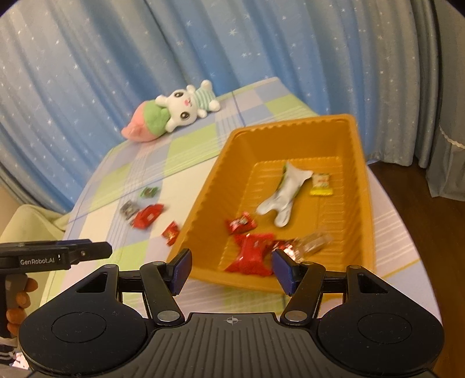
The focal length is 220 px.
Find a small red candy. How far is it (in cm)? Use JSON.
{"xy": [244, 223], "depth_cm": 29.9}
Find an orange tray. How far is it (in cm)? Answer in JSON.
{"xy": [244, 176], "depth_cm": 37.0}
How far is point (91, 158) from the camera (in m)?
0.983
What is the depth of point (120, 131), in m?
0.888
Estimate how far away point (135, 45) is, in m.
0.589
